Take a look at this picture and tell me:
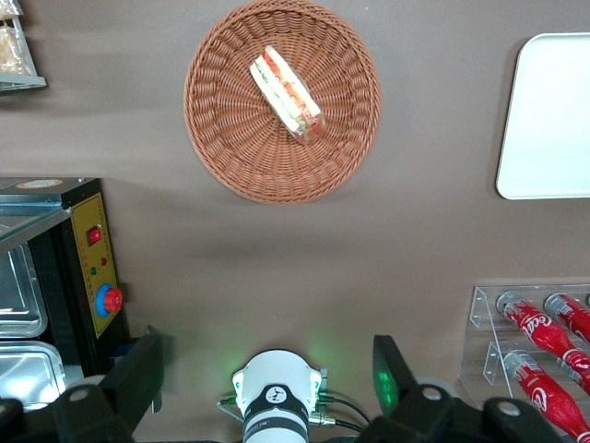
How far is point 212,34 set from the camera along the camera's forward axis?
0.497m

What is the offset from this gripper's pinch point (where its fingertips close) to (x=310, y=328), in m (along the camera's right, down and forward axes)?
(0.038, 0.156, 0.569)

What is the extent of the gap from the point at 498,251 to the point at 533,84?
0.298 m

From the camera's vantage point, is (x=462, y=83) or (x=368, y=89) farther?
(x=462, y=83)

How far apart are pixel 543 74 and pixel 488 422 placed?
25.95 inches

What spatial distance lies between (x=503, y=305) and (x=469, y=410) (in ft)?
2.318

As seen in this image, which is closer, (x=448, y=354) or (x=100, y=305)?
(x=100, y=305)

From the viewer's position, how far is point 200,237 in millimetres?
659

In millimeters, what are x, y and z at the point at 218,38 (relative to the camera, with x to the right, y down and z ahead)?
(-111, -266, 503)

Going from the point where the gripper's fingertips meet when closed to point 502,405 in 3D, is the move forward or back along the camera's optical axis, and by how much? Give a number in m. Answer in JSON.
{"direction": "back", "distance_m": 0.067}

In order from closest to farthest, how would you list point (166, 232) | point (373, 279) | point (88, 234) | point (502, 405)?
point (502, 405)
point (88, 234)
point (166, 232)
point (373, 279)

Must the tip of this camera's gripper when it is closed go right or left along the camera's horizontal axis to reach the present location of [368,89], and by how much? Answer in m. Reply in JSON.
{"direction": "right", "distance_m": 0.117}

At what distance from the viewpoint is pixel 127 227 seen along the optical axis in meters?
0.648

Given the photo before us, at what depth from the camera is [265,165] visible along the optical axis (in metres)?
0.601

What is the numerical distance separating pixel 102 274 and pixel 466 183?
65.7 cm

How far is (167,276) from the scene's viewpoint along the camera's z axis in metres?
0.685

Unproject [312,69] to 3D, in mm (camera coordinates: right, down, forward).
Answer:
(24, -242, 551)

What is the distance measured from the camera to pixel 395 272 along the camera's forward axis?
0.693 m

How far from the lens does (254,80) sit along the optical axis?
54.9 cm

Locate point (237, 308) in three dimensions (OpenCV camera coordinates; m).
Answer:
(-0.120, 0.164, 0.713)

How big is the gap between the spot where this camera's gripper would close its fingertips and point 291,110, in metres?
0.365

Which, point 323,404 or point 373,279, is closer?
point 373,279

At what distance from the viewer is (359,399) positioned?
80.1 cm

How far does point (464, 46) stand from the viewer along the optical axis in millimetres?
558

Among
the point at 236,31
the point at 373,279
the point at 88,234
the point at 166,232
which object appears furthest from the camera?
the point at 373,279

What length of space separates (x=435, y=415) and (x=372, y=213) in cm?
57.0

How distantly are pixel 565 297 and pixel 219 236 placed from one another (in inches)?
27.05
